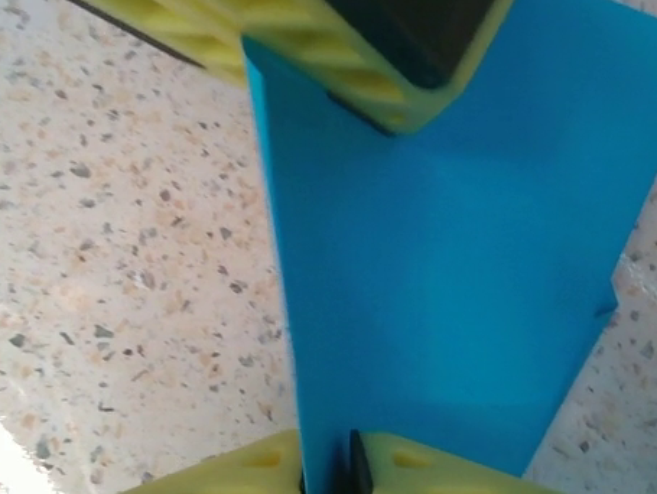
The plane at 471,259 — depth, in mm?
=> 125 millimeters
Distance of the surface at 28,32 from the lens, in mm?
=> 139 millimeters
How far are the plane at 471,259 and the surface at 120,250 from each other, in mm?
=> 78 millimeters
